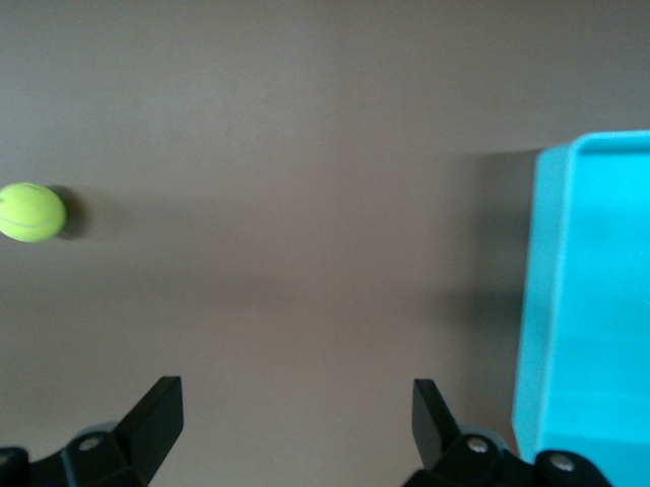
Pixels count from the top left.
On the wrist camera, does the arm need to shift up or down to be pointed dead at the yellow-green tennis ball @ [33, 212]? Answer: up
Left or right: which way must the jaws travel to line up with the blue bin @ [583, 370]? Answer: right
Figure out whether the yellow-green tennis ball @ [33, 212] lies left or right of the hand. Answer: left
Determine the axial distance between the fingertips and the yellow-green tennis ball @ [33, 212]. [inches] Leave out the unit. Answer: 10.7
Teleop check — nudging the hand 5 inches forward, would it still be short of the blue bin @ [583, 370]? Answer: Yes
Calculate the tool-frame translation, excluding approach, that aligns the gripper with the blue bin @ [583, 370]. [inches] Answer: 11.4 to the right, 4.1 down
